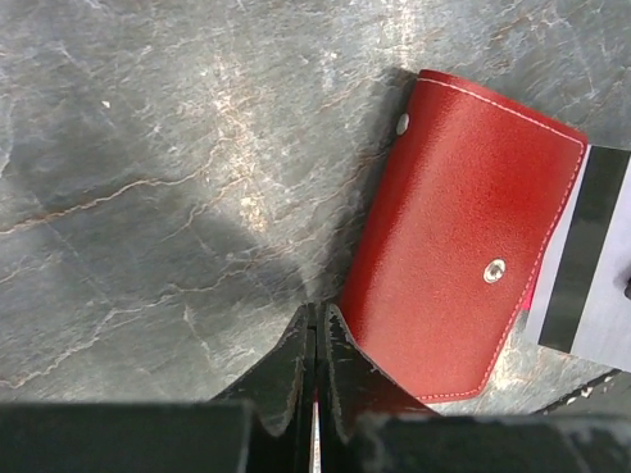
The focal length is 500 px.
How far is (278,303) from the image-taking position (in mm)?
154

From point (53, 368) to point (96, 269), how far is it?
29 mm

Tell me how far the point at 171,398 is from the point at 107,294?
0.131 feet

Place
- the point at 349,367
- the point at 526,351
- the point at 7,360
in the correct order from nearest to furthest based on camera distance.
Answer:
the point at 349,367
the point at 7,360
the point at 526,351

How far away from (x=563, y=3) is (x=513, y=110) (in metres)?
0.048

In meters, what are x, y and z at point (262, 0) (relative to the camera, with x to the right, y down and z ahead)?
(-0.013, -0.056, 0.121)

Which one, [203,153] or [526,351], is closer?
[203,153]

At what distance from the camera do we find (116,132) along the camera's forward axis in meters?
0.117

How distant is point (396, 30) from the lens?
0.458ft

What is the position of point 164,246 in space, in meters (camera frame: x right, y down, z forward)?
(-0.039, 0.003, 0.132)

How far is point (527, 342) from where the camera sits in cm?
22.2

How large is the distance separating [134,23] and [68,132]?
2.8cm

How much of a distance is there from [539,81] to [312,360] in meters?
0.127

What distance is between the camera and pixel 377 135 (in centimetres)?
14.9

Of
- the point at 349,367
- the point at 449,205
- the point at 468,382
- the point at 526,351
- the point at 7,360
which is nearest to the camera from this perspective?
the point at 349,367

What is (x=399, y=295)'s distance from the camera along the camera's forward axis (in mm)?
153

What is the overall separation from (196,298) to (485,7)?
0.394ft

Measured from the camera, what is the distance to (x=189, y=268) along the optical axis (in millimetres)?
137

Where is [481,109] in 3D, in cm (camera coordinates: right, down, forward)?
(4.6, -3.5, 14.0)

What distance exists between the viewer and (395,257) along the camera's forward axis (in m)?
0.147

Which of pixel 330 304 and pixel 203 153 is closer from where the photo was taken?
pixel 203 153

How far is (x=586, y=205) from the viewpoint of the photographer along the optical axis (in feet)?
0.587
